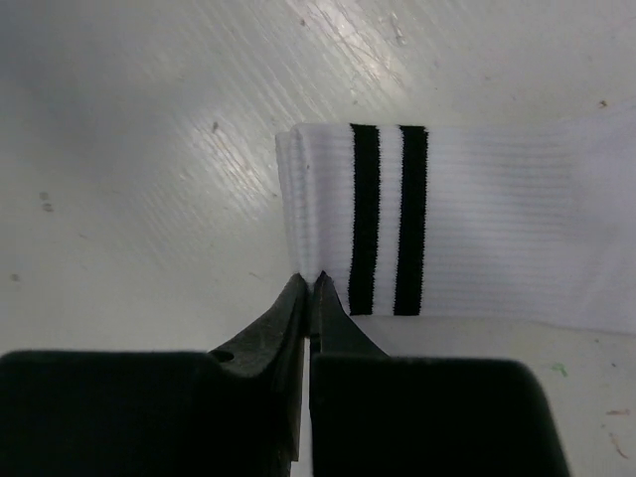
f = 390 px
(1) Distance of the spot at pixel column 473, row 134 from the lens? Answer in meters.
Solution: about 0.142 m
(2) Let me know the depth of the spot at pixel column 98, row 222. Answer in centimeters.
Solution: about 16.7 cm
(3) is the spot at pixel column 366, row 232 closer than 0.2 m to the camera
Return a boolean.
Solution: true
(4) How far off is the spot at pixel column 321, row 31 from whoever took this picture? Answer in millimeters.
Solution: about 141 mm
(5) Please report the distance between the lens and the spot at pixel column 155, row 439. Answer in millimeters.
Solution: about 30 mm
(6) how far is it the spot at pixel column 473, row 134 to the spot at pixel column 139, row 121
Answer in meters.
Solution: about 0.129 m
